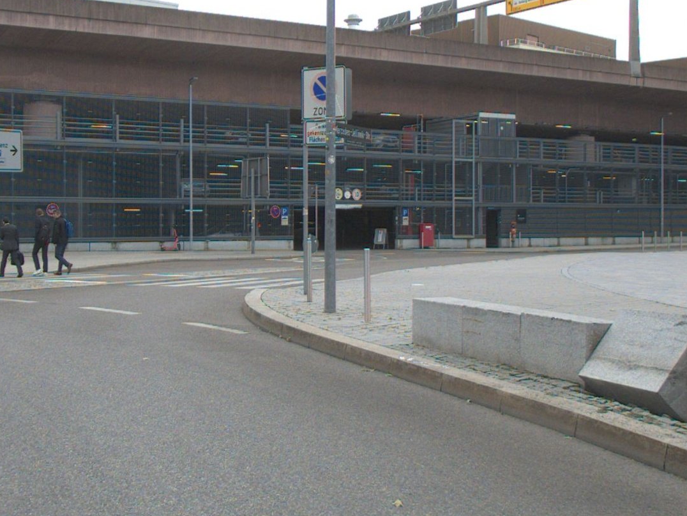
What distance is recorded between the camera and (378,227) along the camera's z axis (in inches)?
2360

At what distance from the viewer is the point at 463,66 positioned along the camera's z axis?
63.1 m

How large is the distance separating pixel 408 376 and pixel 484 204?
5313 centimetres

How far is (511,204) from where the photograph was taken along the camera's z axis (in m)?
64.1

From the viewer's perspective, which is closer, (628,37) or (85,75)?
(85,75)

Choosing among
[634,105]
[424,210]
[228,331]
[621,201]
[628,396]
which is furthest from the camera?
[634,105]

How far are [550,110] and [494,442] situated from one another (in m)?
68.1

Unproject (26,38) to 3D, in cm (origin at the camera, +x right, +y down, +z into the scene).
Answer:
(-1576, -1038, 4983)

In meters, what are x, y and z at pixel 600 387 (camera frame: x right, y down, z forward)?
(2.12, 1.02, 8.86)

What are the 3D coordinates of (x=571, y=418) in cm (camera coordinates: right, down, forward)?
(171, 115, 805)

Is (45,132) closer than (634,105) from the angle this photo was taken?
Yes

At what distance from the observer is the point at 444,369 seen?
32.5 feet

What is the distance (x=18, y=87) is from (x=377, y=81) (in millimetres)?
22925

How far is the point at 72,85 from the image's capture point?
2093 inches

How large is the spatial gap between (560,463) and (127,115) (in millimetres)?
56679

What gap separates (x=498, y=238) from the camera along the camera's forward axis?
63901 millimetres

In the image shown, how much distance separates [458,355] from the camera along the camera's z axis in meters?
10.8

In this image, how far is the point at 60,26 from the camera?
1913 inches

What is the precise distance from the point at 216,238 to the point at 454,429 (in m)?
45.0

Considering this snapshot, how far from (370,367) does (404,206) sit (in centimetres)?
4851

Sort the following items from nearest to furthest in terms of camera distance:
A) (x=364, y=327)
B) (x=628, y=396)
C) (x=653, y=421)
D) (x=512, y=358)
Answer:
1. (x=653, y=421)
2. (x=628, y=396)
3. (x=512, y=358)
4. (x=364, y=327)

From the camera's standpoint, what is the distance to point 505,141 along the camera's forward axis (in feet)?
209

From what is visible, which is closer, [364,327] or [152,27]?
[364,327]
